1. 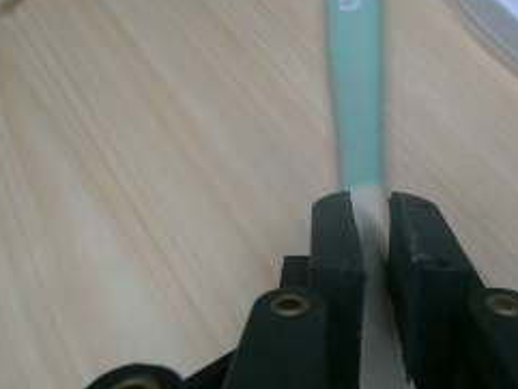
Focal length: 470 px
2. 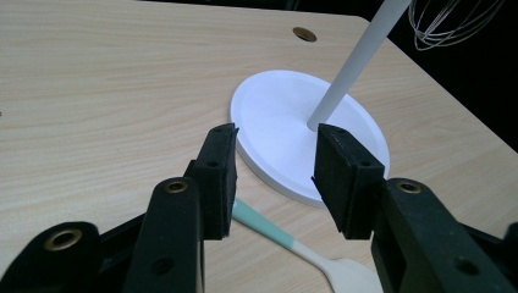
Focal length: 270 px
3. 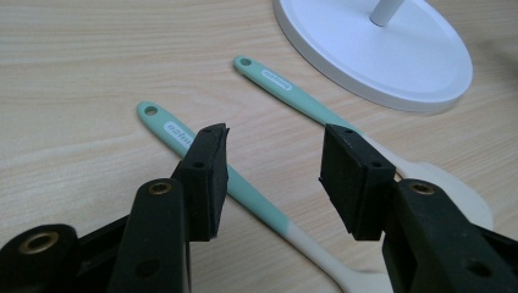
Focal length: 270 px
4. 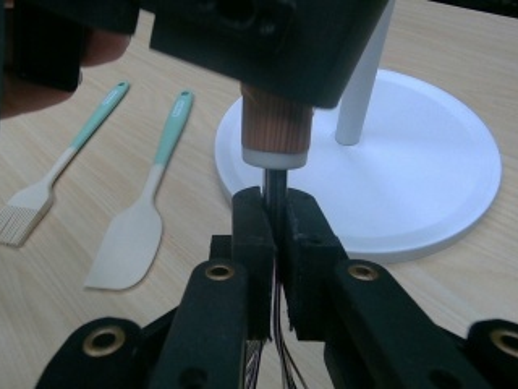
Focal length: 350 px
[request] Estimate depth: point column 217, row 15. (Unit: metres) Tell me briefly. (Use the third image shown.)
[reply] Point column 217, row 15 sits about 0.219 metres away.
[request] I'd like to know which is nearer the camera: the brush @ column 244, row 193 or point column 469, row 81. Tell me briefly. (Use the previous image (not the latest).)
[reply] The brush @ column 244, row 193 is nearer the lens.
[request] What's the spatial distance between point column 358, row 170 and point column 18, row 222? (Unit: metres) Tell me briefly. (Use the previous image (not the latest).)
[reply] ~0.141 metres
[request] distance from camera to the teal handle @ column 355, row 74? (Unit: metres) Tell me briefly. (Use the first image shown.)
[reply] Roughly 0.134 metres from the viewpoint.
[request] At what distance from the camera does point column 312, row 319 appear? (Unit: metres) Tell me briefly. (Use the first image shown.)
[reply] Depth: 0.065 metres.
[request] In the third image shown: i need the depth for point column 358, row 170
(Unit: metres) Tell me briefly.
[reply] Roughly 0.080 metres.
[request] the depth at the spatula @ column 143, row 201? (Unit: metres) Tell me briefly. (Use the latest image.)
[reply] That's 0.259 metres.
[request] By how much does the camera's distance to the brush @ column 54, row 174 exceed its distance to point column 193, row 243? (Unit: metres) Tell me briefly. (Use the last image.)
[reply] Around 0.044 metres, I think.
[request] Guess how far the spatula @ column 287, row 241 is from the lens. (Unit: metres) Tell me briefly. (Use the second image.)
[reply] The camera is 0.232 metres from the spatula @ column 287, row 241.
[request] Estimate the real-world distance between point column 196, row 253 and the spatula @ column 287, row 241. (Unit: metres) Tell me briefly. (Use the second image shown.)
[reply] Just about 0.192 metres.
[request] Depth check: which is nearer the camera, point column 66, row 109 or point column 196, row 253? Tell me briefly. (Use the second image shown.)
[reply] The closer one is point column 196, row 253.
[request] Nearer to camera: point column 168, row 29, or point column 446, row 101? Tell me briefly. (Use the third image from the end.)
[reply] Point column 168, row 29.
